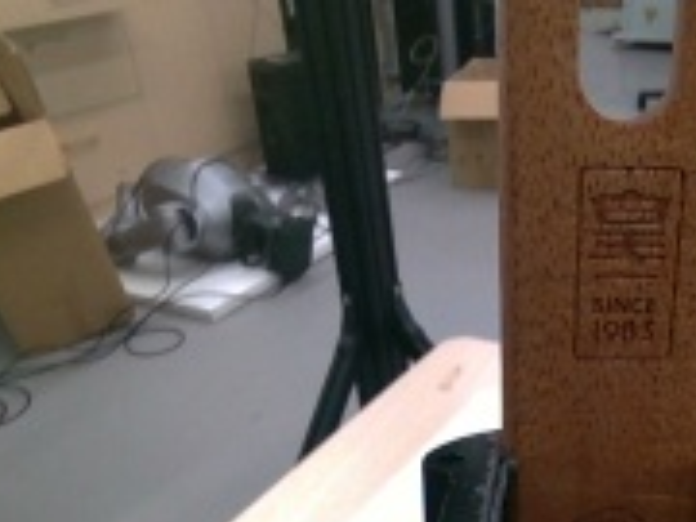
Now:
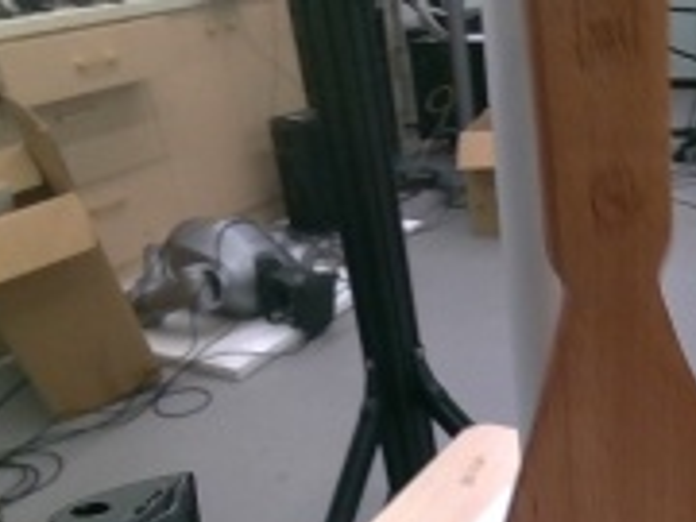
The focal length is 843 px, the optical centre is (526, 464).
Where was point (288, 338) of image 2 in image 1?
[263, 281]
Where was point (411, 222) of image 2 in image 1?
[391, 171]
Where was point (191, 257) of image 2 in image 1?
[165, 195]
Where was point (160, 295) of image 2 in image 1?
[133, 234]
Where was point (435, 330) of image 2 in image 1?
[413, 275]
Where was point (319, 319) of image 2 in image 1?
[296, 264]
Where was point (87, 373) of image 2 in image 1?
[56, 308]
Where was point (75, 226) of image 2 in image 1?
[46, 154]
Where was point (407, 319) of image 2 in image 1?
[386, 254]
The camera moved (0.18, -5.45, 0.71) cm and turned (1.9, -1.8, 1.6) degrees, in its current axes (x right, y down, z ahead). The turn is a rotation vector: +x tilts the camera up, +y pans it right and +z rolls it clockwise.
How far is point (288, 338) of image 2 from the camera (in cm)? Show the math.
In image 1: (263, 281)
Lens distortion: small
Without the rotation = (263, 281) rotated by (-1.9, 1.8, -1.6) degrees = (289, 319)
Shift in y = 319 - 338 = -19 px
Pixels from centre = 319 - 464 = -145 px
Depth = (focal length * move down - pixels from centre * move ahead) / shift = (843 * (-5.45) - (-145) * 0.71) / (-19) = (-4594.35 - (-102.95)) / (-19) = -4491.4 / (-19) = 236.4 cm
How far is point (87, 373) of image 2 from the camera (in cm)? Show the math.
In image 1: (56, 308)
Lens distortion: small
Without the rotation = (56, 308) rotated by (-1.9, 1.8, -1.6) degrees = (89, 352)
Shift in y = 352 - 373 = -21 px
Pixels from centre = 352 - 464 = -112 px
Depth = (focal length * move down - pixels from centre * move ahead) / shift = (843 * (-5.45) - (-112) * 0.71) / (-21) = (-4594.35 - (-79.52)) / (-21) = -4514.83 / (-21) = 215.0 cm
